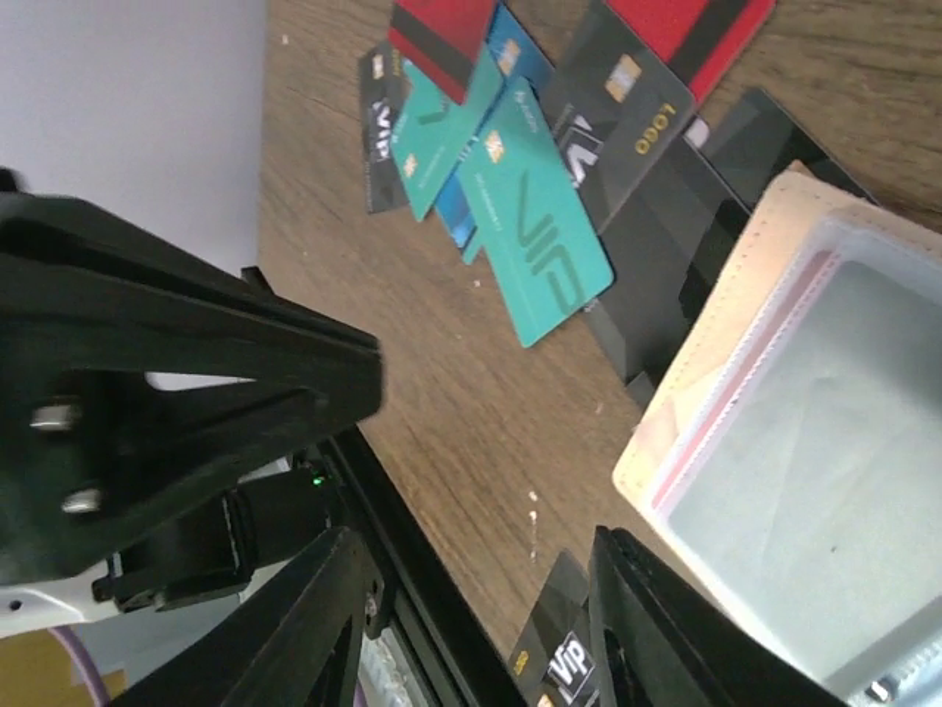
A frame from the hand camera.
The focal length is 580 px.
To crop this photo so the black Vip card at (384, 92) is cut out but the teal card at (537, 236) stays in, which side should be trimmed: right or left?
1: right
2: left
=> 2
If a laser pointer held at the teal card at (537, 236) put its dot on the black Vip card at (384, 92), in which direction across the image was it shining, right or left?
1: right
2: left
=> 2
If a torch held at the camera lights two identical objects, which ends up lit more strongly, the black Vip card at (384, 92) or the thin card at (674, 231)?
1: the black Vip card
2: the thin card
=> 2
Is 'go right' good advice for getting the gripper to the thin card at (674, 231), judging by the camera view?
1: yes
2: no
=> 1
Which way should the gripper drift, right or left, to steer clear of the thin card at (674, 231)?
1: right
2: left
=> 2
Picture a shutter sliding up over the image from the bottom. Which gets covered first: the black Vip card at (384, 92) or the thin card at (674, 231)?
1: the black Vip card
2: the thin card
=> 2
